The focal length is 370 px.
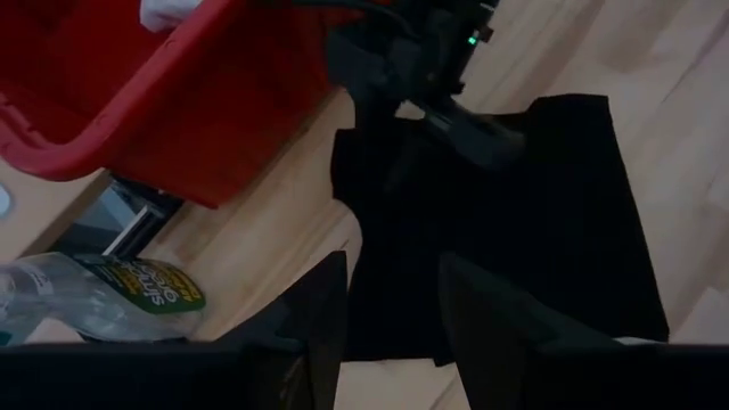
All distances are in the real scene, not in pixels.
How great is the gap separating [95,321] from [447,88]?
34.1cm

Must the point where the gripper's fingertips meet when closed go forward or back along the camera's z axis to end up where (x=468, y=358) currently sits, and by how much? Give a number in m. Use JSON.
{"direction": "back", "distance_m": 0.024}

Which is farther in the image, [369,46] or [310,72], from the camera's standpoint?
[310,72]

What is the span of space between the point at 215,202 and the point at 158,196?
0.10m

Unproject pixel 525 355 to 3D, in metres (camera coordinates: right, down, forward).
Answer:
(0.027, 0.025, 0.062)

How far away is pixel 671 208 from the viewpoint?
15.47 inches

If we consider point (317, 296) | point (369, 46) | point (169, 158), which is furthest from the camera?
point (169, 158)

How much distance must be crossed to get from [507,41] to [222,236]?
1.422ft

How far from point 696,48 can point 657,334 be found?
33.4 centimetres

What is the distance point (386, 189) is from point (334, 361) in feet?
1.18

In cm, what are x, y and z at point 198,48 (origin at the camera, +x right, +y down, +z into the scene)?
(-12.3, -11.7, 26.7)

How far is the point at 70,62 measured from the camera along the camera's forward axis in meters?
0.48

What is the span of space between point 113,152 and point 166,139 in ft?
0.16

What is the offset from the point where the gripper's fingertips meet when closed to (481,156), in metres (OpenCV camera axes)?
(0.062, -0.052, 0.124)

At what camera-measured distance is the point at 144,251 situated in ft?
1.53

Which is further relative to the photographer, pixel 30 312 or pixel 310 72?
pixel 310 72

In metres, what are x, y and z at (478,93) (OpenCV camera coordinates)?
(0.137, -0.142, 0.454)

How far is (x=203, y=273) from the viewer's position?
0.45 metres

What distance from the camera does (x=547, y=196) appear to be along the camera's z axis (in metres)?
0.41

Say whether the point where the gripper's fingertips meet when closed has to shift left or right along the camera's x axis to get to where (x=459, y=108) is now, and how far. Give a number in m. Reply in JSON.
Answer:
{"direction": "right", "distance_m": 0.052}

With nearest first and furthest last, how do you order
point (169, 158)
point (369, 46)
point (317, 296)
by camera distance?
point (317, 296) < point (369, 46) < point (169, 158)

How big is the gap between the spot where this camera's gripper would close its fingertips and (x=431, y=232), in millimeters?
320

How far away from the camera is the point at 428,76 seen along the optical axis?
9.24 inches

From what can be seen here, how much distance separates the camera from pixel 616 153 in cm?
41.4

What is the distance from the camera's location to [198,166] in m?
0.37

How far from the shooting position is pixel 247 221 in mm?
456

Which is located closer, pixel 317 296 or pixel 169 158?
pixel 317 296
